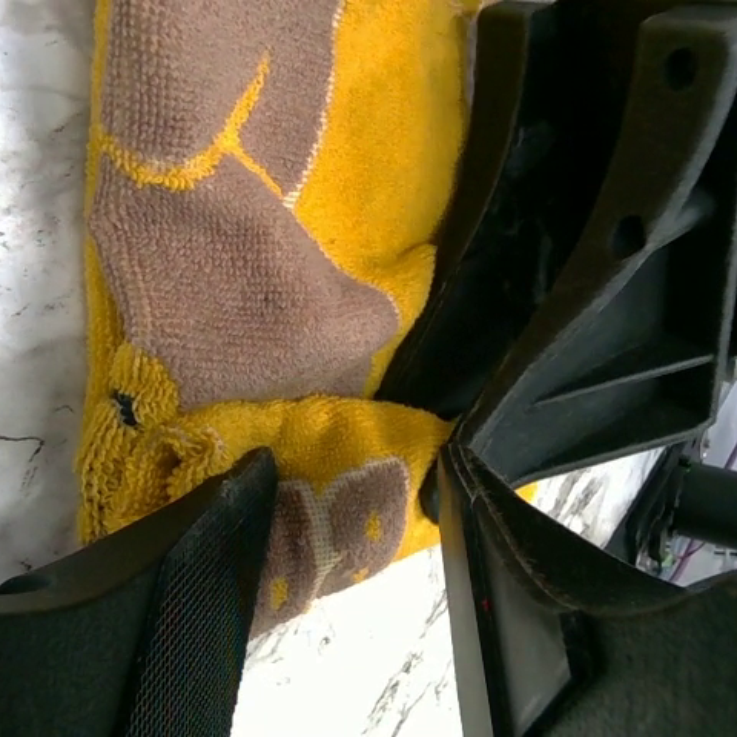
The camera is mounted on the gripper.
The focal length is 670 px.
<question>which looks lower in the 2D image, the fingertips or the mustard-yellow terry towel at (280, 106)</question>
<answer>The fingertips</answer>
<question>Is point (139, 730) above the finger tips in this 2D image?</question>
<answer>No</answer>
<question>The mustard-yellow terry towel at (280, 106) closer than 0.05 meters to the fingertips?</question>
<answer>No</answer>
